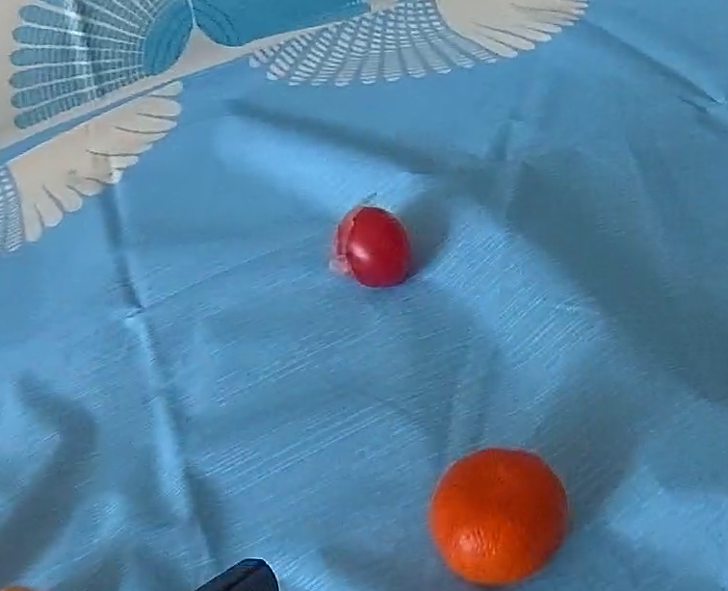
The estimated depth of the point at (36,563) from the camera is 214 millimeters.
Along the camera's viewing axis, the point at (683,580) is 160 millimeters out.
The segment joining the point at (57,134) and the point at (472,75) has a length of 282 millimeters.
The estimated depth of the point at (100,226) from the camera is 359 millimeters.
